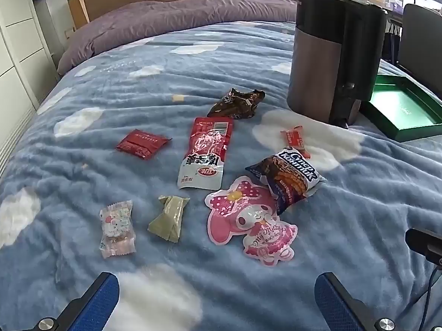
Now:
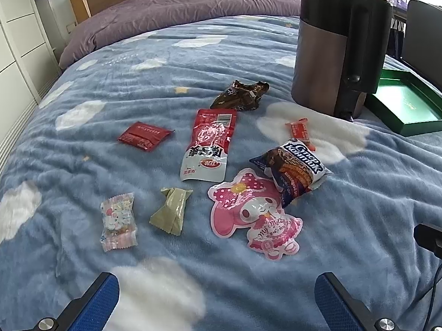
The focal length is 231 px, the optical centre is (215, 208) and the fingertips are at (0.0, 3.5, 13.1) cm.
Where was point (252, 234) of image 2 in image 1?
[248, 241]
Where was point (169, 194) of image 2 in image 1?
[166, 202]
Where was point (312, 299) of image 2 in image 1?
[309, 301]
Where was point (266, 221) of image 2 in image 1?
[261, 228]
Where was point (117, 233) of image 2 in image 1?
[116, 240]
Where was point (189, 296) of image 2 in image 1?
[186, 302]
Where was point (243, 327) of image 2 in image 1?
out of view
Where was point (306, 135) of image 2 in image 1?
[301, 143]
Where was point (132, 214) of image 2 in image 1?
[131, 221]
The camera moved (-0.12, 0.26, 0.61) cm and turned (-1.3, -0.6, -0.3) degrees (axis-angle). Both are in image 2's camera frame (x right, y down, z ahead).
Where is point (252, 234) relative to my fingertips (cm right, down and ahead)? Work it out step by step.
Match in image 1: (248, 241)
Lens distortion: small
Without the rotation = (248, 241) rotated by (1.3, 0.6, 0.3) degrees = (250, 236)
Parallax in x = 250 - 252 = -2 px, too small to triangulate
Estimated depth: about 23.9 cm
Right of the camera = (x - centre x) * depth / focal length = (252 - 215) * 23.9 / 231 = 3.8 cm
Down from the camera = (y - centre y) * depth / focal length = (234 - 208) * 23.9 / 231 = 2.7 cm
Offset = (right, down, depth) - fingertips = (3.8, 2.7, 23.9) - (0.0, 3.5, 13.1) = (3.8, -0.8, 10.8) cm
Would the fingertips close on that exact spot? no
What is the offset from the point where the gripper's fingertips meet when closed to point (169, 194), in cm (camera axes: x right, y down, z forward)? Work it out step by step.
Match in image 1: (166, 202)
Lens distortion: small
Without the rotation = (166, 202) rotated by (1.3, 0.6, 0.3) degrees = (169, 197)
Parallax in y = 197 - 194 = 3 px, too small to triangulate
Estimated depth: about 25.9 cm
Right of the camera = (x - centre x) * depth / focal length = (169 - 215) * 25.9 / 231 = -5.2 cm
Down from the camera = (y - centre y) * depth / focal length = (194 - 208) * 25.9 / 231 = -1.6 cm
Offset = (right, down, depth) - fingertips = (-5.2, -1.6, 25.9) - (0.0, 3.5, 13.1) = (-5.2, -5.1, 12.8) cm
Would the fingertips close on that exact spot? no
